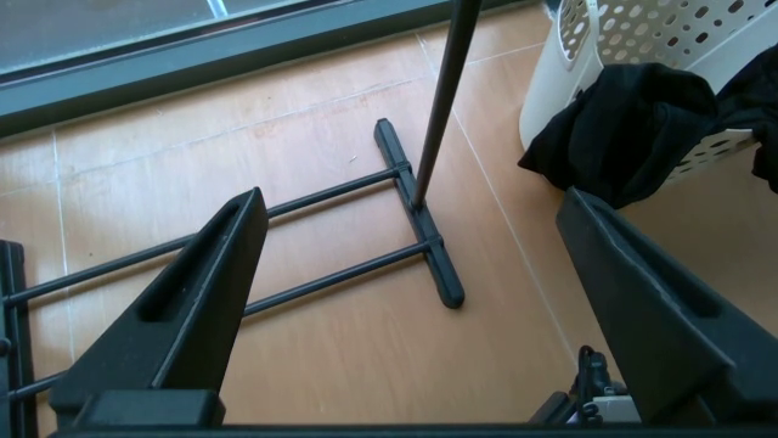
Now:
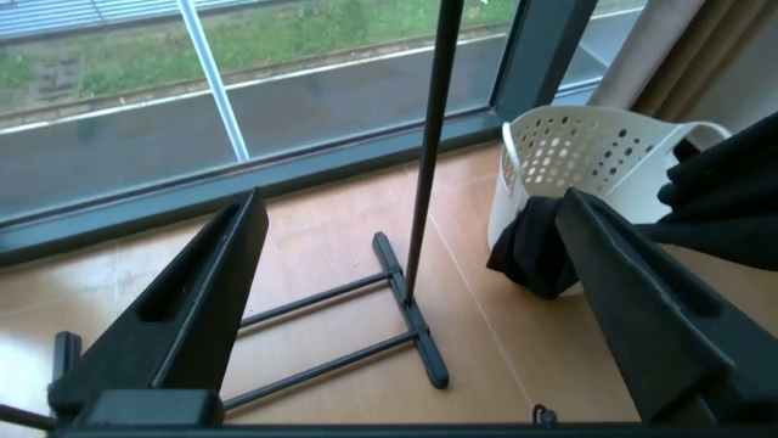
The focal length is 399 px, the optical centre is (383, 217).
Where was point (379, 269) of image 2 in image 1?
[383, 166]
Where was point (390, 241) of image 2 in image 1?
[396, 130]
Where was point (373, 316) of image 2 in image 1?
[375, 224]
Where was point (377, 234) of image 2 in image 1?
[380, 121]
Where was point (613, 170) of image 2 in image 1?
[702, 37]
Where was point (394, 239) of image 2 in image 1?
[401, 127]
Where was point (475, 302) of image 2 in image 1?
[499, 206]
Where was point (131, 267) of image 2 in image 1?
[74, 160]
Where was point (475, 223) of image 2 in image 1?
[504, 109]
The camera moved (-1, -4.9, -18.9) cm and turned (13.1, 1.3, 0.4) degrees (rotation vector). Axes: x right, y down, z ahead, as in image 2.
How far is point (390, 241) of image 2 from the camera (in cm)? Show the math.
Same point in image 1: (396, 130)
Lens distortion: small
Corrected for the turn = (396, 130) rotated by (-13.1, -1.3, -0.4) degrees = (386, 223)
Parallax in y = 223 - 241 = -18 px
Pixels from centre = 223 - 217 = 6 px
Depth = (focal length * move down - pixels from centre * move ahead) / parallax = (399 * (-4.9) - 6 * (-18.9)) / (-18) = (-1955.1 - (-113.4)) / (-18) = -1841.7 / (-18) = 102.3 cm
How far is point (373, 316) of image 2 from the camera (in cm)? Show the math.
Same point in image 1: (375, 224)
Lens distortion: small
Corrected for the turn = (375, 224) rotated by (-13.1, -1.3, -0.4) degrees = (366, 317)
Parallax in x = 366 - 373 = -7 px, too small to triangulate
Depth: about 91.6 cm
